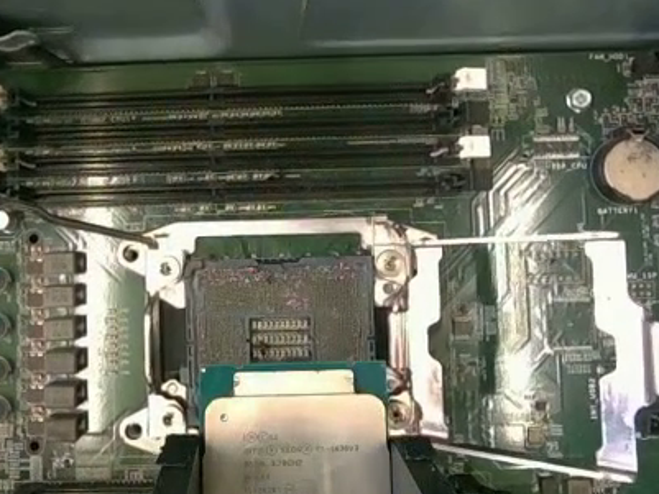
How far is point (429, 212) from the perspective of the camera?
0.21 metres

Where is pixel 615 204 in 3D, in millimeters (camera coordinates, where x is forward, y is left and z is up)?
(220, -91, 14)

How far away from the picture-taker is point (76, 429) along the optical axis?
19.7 centimetres

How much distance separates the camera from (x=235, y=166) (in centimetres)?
20.7

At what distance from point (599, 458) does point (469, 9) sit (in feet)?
0.47

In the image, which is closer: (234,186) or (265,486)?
(265,486)

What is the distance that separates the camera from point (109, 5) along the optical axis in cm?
17.1

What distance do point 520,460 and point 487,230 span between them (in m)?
0.07

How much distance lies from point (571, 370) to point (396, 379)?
0.187 ft

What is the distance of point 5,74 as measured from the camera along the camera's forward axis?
201mm

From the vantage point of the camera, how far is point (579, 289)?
0.22 meters

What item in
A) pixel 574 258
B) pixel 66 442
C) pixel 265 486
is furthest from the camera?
pixel 574 258

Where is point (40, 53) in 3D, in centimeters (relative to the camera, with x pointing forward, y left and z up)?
(19.7, 9.3, 6.2)

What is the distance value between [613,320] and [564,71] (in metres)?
0.08

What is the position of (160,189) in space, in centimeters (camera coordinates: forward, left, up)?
(20.5, 5.4, 1.8)

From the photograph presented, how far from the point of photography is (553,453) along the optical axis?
216 mm

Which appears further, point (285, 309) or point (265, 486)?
point (285, 309)

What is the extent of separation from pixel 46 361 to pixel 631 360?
183mm

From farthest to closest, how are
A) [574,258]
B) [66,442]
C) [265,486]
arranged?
[574,258]
[66,442]
[265,486]

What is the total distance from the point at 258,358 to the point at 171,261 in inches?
1.61

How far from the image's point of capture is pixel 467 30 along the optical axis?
0.666 ft

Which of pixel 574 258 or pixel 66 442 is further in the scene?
pixel 574 258

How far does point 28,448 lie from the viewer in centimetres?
20.0
